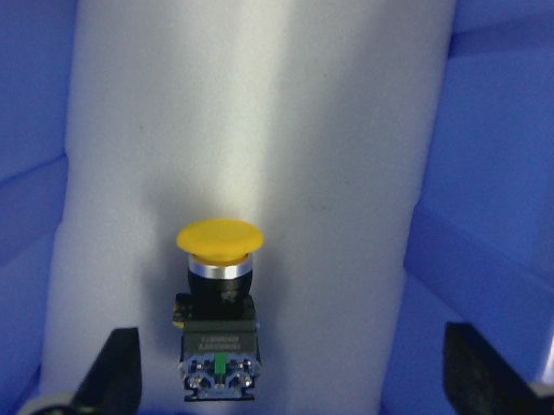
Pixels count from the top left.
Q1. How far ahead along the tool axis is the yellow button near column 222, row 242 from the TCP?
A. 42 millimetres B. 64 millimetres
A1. B. 64 millimetres

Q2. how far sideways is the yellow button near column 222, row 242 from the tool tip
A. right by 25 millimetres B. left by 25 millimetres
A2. B. left by 25 millimetres

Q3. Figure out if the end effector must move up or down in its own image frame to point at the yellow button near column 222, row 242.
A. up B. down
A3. A. up

